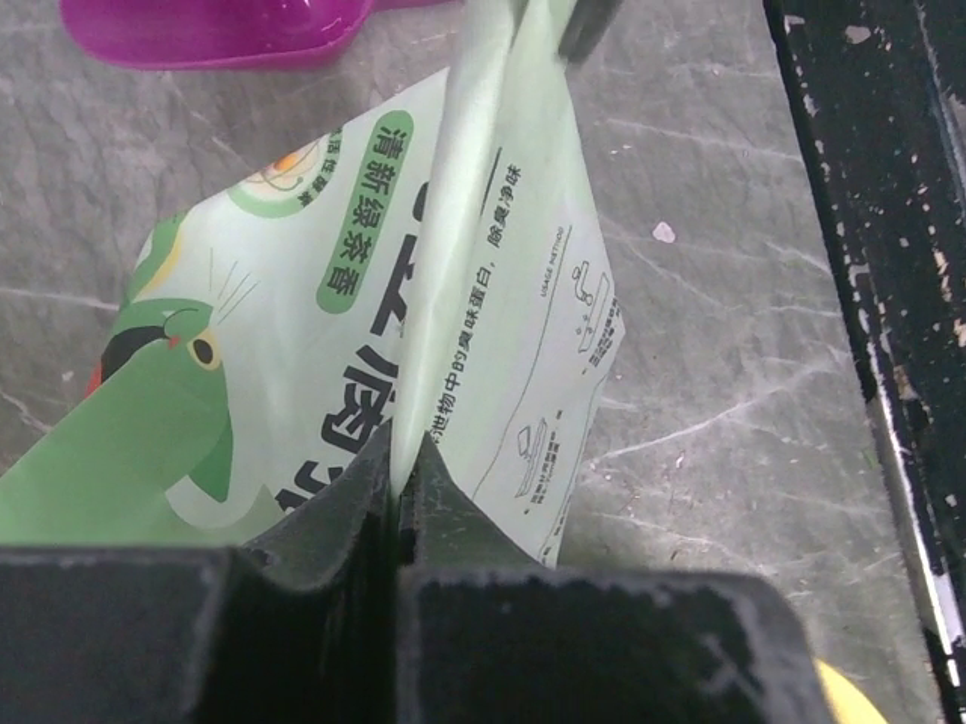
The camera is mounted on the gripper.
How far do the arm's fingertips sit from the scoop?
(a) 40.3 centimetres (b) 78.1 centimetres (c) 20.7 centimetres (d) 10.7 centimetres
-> c
